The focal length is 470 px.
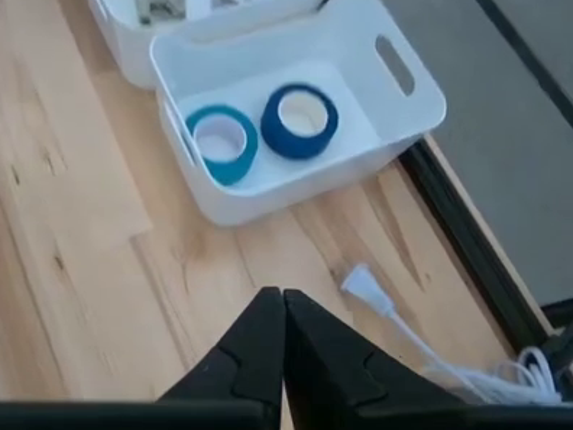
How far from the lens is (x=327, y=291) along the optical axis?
372mm

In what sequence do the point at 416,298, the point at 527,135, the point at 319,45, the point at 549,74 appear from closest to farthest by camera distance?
the point at 416,298 → the point at 319,45 → the point at 527,135 → the point at 549,74

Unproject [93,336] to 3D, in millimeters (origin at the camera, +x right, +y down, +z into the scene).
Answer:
(-134, 84, 313)

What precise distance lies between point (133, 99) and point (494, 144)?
146.5 cm

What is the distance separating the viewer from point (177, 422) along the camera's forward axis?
1.32 inches

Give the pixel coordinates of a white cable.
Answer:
(368,290)

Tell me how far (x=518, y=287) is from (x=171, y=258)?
0.917ft

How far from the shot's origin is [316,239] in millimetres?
386

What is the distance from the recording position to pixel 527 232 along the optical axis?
1501mm

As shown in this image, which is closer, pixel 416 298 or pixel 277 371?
pixel 277 371

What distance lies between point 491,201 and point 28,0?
55.53 inches

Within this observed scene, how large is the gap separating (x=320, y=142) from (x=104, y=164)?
0.174 meters

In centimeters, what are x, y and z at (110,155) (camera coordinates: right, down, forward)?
(-14.1, -4.8, 36.7)

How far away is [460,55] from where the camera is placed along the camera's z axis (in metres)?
1.744

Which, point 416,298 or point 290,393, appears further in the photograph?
point 416,298

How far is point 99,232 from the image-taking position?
0.341m

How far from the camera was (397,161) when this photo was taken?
43.7 cm

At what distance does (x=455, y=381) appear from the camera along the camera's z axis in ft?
1.109
